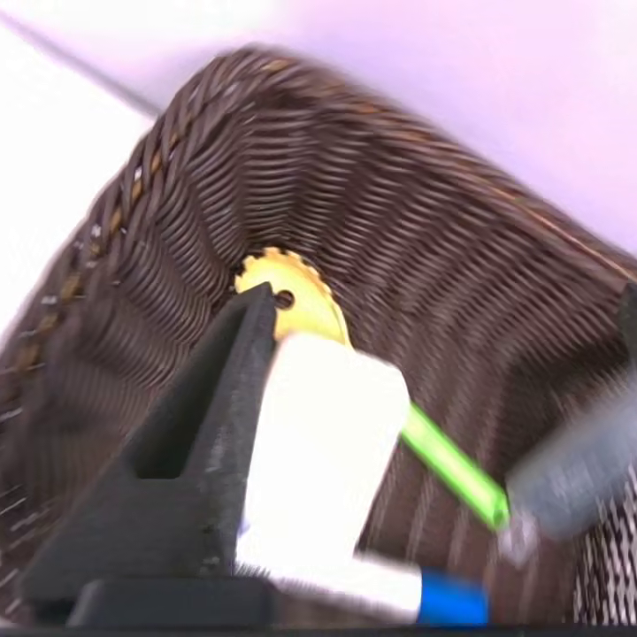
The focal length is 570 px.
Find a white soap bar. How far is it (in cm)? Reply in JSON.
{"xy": [336, 395], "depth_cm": 24.6}
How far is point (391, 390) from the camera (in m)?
0.252
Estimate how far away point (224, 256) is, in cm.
26.5
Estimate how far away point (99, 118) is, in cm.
30.1
